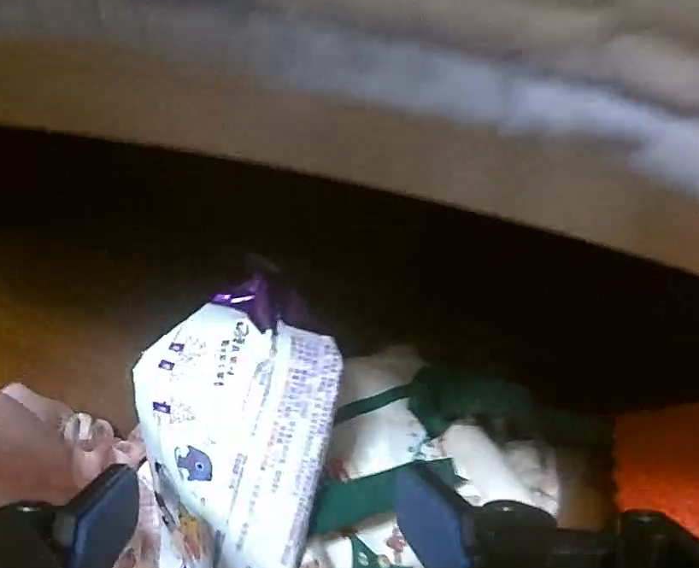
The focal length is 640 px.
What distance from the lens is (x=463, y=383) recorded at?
27.1 cm

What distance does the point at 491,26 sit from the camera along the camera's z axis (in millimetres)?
85

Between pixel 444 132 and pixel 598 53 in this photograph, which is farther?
pixel 444 132

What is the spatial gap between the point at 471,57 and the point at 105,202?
35.9 cm

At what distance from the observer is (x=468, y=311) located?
1.177ft

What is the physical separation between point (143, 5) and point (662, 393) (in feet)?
1.09

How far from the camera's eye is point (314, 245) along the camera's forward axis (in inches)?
14.85

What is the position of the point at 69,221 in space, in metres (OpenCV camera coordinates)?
(-0.189, -0.045, 0.402)

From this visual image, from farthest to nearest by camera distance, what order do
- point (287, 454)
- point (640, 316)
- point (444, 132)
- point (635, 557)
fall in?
1. point (640, 316)
2. point (287, 454)
3. point (444, 132)
4. point (635, 557)

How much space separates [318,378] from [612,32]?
0.452 ft

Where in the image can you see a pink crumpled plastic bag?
[19,439]

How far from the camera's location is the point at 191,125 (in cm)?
15.6

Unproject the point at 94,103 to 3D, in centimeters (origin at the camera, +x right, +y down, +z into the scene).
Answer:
(-6.8, -5.0, 15.9)

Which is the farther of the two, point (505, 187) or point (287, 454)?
point (287, 454)

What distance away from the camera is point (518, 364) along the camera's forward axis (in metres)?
0.34

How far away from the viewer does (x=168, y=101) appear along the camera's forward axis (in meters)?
0.15

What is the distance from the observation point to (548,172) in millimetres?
120

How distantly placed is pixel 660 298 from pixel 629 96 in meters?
0.30
